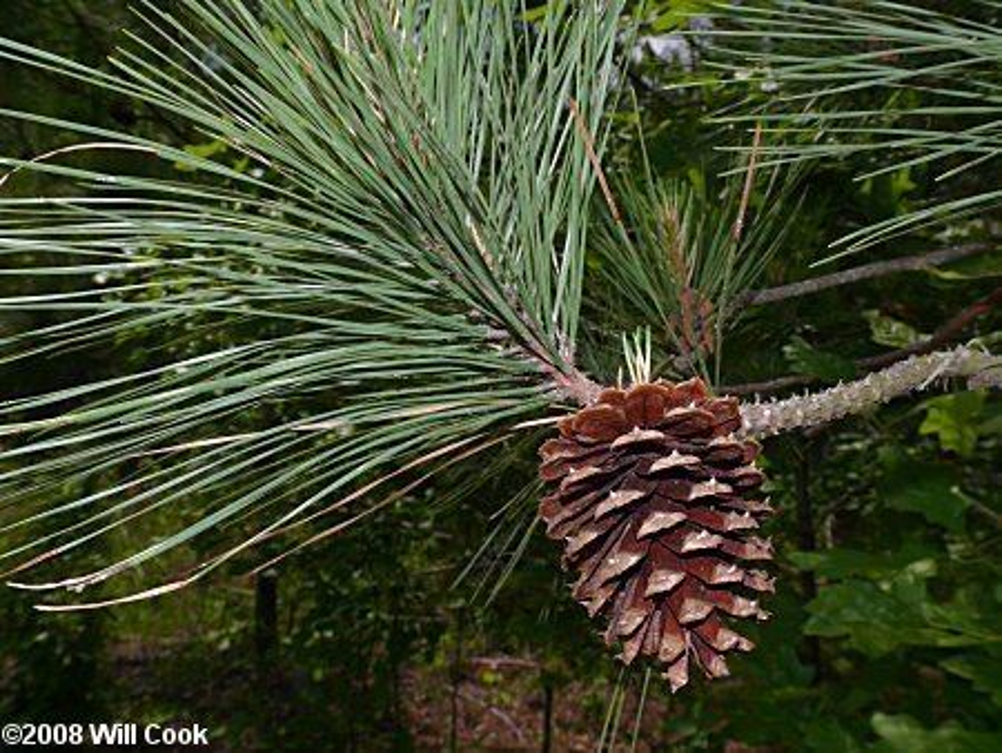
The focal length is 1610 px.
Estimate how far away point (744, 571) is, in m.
0.548
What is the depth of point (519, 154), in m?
0.591
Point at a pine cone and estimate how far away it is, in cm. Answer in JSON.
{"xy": [660, 522], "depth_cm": 53.5}
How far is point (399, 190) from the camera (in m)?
0.563
